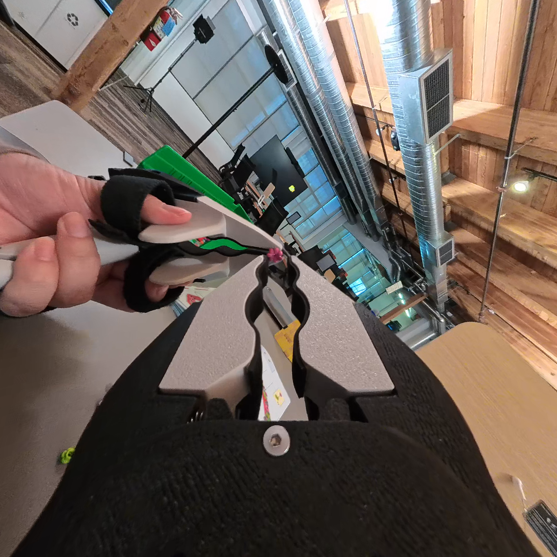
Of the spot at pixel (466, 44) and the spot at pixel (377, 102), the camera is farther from the spot at pixel (377, 102).
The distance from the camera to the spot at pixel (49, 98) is 1.9 m.
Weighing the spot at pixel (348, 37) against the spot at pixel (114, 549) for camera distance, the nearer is the spot at pixel (114, 549).
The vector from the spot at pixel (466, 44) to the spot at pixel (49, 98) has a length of 4.0 m.
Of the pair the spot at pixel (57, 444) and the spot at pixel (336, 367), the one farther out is the spot at pixel (57, 444).
